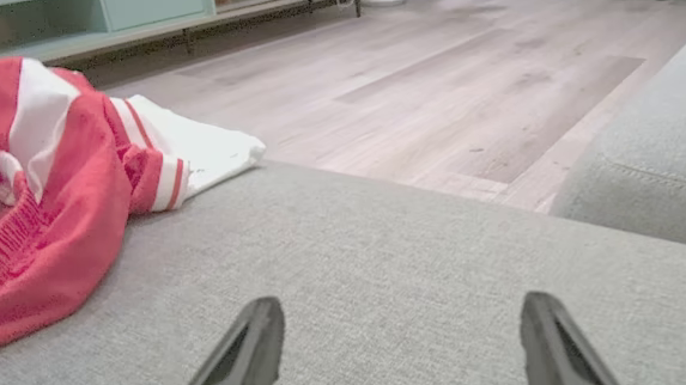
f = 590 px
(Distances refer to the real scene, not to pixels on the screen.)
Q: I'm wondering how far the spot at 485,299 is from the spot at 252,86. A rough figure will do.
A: 1.9 meters.
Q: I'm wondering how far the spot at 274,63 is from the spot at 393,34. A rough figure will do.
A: 0.6 meters.
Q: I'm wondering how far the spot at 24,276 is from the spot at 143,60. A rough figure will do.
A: 2.4 meters.
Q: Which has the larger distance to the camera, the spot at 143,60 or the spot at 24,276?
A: The spot at 143,60.
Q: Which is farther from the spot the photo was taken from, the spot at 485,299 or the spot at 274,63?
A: The spot at 274,63.
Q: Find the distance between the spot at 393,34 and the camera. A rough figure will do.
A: 2.7 meters.
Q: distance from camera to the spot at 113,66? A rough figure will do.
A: 2.4 meters.
